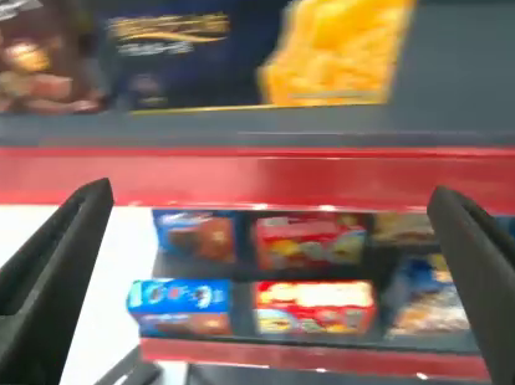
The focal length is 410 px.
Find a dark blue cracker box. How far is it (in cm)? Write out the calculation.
Position in the image: (176, 306)
Edge pixels: (127, 307), (228, 307)
Span in the image = 228 - 127 = 101 px
Physical span: about 12.6 cm
Depth = focal length * physical span / span in the image = 410 * 12.6 / 101 = 51.1 cm
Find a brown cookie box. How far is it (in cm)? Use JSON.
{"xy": [1, 34], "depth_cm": 20.2}
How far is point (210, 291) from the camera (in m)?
0.507
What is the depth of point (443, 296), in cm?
43.7
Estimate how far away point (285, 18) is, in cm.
18.3
